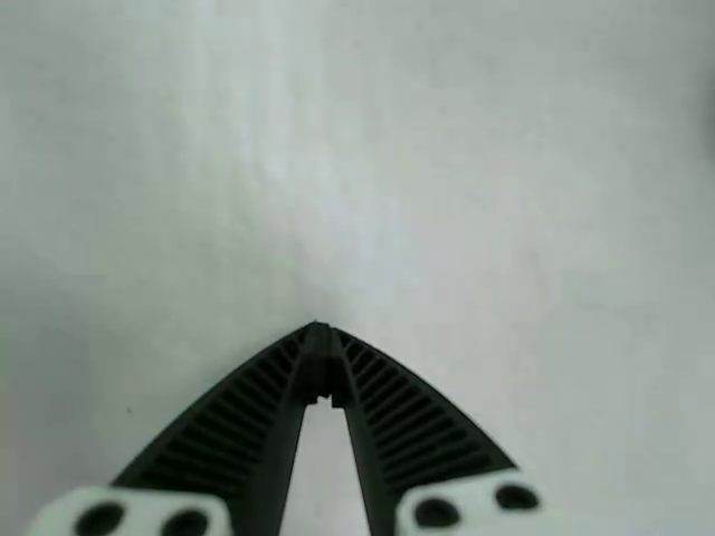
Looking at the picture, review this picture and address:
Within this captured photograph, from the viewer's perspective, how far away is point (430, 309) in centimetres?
12.4

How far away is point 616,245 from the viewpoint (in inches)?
4.61

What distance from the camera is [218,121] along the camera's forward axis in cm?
12.1

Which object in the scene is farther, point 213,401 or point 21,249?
point 21,249

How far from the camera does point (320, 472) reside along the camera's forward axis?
5.33 inches

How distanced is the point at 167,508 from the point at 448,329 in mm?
75

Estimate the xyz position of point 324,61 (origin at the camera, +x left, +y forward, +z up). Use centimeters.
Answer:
(0.8, 11.6, 4.7)

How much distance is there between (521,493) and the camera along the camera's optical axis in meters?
0.077

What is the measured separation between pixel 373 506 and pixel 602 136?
91 millimetres

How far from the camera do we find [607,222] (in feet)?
0.382

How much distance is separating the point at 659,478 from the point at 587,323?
4.5cm

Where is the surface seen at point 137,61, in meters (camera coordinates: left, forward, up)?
(0.052, 0.120, 0.049)

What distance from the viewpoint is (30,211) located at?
0.426 feet

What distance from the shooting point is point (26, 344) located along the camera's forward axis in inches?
5.41

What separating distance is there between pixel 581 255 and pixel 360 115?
0.061 metres

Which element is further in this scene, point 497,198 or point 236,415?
point 497,198

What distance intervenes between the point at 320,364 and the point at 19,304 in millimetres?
86

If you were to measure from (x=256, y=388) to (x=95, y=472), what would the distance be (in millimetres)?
75

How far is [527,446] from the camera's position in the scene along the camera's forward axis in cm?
12.8

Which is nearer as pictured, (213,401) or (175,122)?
(213,401)

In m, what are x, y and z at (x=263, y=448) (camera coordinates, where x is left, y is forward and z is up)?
(0.017, 0.089, -0.032)
